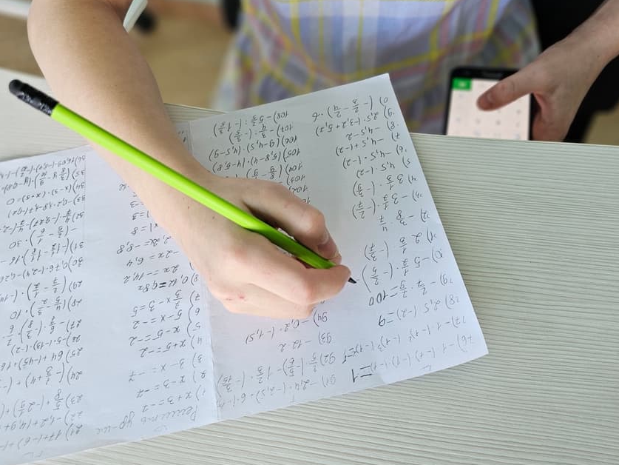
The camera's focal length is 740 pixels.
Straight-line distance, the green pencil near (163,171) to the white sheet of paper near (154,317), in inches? 3.8 in.
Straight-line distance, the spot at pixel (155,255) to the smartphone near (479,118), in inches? 11.1 in.
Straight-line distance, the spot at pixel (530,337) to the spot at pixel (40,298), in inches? 11.1 in.
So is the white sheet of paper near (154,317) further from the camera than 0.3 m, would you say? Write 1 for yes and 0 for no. 1
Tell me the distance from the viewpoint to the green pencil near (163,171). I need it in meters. 0.368 m.
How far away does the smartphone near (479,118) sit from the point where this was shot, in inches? 22.7 in.
